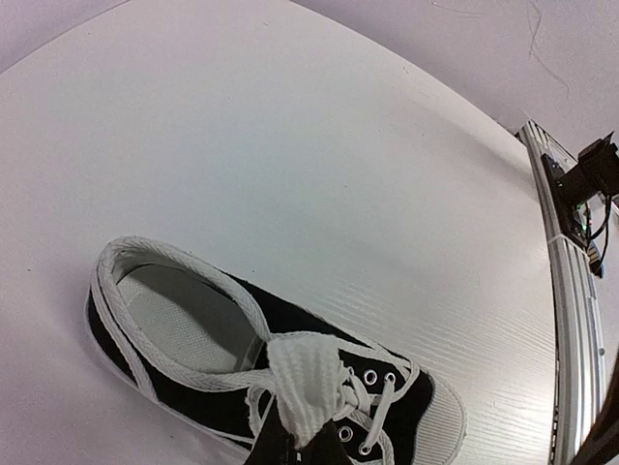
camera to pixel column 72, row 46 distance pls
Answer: 0.280 m.
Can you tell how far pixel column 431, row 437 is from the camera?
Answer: 0.162 m.
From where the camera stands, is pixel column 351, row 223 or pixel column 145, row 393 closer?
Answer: Pixel column 145, row 393.
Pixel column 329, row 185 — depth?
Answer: 0.290 m.
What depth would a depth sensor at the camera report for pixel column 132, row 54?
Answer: 0.301 m.
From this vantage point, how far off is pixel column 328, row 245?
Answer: 0.257 m.
